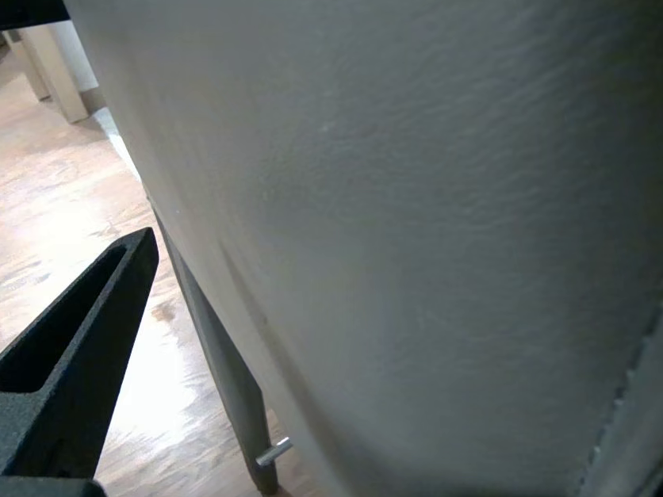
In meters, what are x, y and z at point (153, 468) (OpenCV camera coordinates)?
(-0.273, 0.338, 0.765)

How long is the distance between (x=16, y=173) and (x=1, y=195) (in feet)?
0.32

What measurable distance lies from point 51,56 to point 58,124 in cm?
21.2

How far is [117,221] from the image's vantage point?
1223 millimetres

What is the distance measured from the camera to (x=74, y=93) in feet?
5.46

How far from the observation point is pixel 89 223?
1238 millimetres

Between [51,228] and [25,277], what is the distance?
0.552 ft

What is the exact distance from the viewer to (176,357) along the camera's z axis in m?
0.91

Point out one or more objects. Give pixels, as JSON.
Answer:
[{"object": "backrest", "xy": [436, 173]}]

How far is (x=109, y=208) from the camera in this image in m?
1.27

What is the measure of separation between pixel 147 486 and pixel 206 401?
0.15m

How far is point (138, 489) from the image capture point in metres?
0.74

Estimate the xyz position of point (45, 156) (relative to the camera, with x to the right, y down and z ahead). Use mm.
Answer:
(-882, -284, 1546)

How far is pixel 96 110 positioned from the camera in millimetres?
1723

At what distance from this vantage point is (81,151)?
5.004 ft
